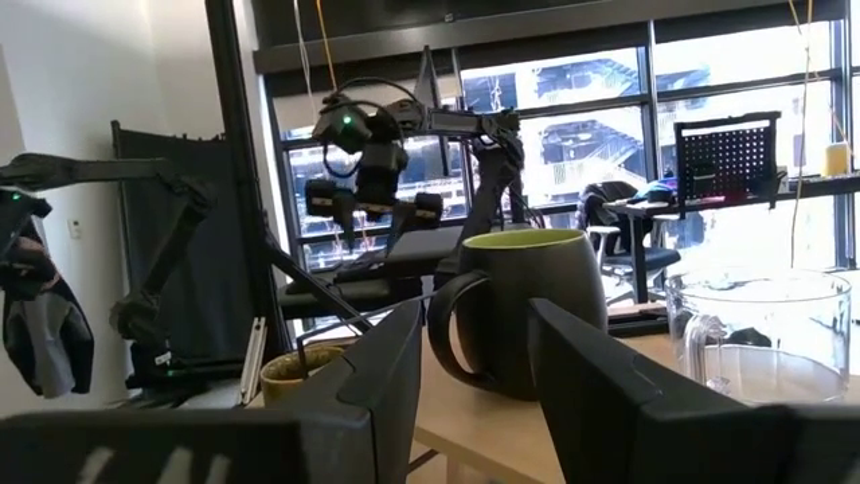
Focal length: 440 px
> Please find the distance between the handle near 440,311 and the gripper's fingertips.
153 millimeters
